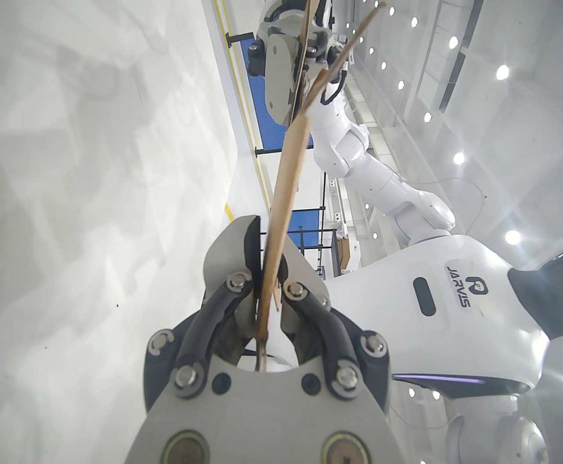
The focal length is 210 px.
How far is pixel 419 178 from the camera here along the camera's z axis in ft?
14.382

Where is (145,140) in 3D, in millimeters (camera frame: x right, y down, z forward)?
(-153, -119, 256)

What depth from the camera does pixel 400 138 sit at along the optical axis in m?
4.868

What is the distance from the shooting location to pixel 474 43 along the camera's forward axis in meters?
2.804

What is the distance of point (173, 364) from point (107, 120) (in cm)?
24.3

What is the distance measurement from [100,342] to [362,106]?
23.152 feet

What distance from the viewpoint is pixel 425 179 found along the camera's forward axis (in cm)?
427.8

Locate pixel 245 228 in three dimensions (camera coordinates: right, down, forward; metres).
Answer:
(-0.013, -0.004, 0.118)

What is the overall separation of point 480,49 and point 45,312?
5130mm

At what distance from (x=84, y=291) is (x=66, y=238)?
48 mm

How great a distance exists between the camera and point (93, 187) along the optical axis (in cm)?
18.5

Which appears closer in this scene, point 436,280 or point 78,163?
point 78,163

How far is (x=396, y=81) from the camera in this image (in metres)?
4.726

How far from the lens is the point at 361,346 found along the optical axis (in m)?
0.070

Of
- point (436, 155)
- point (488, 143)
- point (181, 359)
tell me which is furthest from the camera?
point (436, 155)

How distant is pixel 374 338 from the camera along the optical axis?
0.072m

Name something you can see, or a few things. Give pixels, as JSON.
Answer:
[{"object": "carton", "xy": [284, 175]}]

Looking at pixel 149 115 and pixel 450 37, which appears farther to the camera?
pixel 450 37
